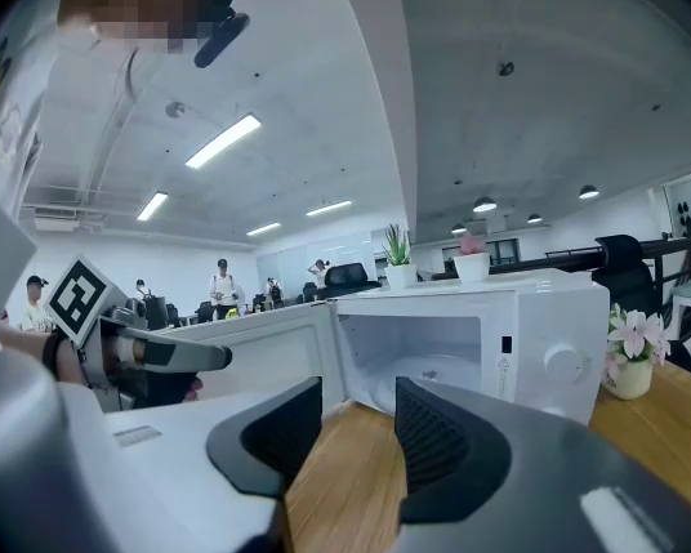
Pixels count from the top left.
**Range to pixel (472, 380), in centimeters?**
33

**Pixel (196, 201) to pixel (518, 291), how far, in centimeters?**
562

**Which is more close to camera, pixel (262, 192) or pixel (317, 355)?**
pixel (317, 355)

**Give me the direct distance from pixel (322, 174) to pixel (295, 156). I need it in centimeters.**
79

**How far from the camera would you say pixel (322, 174) is, in centimeters?**
398

**Determine the distance from pixel (262, 192) to pixel (317, 355). I need it in centimeters.**
482

**Need the farther of pixel (295, 156) and pixel (196, 201) from the camera.**
pixel (196, 201)

**please estimate depth for pixel (518, 291)
I need it in centimeters.**
15

